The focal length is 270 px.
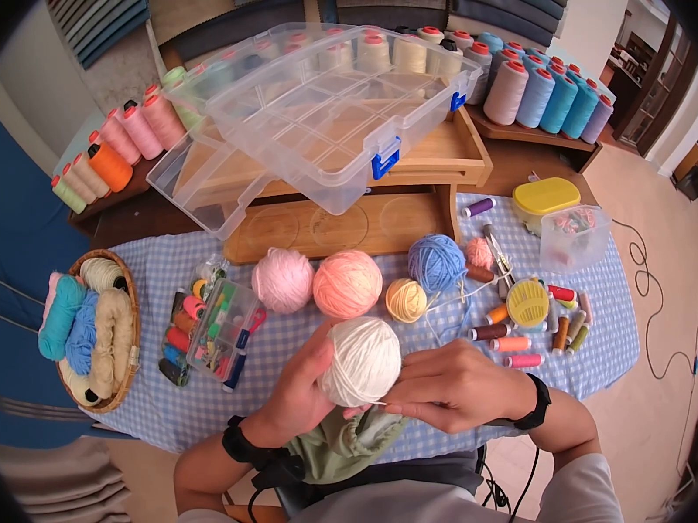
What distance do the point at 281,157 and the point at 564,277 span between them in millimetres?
435

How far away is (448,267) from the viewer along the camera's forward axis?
0.946 ft

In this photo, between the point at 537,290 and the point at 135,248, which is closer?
the point at 537,290

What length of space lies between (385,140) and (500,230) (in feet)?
0.99

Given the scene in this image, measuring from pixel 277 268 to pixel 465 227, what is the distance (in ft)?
0.88

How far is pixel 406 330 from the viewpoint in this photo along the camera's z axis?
0.33 m

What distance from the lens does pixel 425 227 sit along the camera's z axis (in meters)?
0.36

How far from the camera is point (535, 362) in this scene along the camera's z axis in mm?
275

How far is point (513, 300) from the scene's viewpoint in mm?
302

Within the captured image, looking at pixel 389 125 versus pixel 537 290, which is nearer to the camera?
pixel 389 125

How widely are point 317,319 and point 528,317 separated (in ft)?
0.91

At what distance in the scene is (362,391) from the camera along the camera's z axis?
18.3 centimetres

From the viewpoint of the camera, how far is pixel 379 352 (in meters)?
0.19

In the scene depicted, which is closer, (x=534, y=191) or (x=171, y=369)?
(x=171, y=369)

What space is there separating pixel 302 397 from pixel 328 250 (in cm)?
20.6

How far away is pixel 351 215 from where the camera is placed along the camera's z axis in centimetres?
37.7

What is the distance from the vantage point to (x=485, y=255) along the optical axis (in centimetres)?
32.4

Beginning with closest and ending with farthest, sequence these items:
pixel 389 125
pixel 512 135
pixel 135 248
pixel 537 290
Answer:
pixel 389 125, pixel 537 290, pixel 512 135, pixel 135 248

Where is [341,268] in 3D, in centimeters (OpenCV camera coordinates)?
(-0.8, 0.7, 28.5)

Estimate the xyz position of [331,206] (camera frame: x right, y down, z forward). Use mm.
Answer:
(-12, -39, 185)

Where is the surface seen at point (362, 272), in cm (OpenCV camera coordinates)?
(1.5, 1.2, 28.8)

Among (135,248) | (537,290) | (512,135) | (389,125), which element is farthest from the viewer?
(135,248)

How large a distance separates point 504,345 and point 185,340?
1.381ft
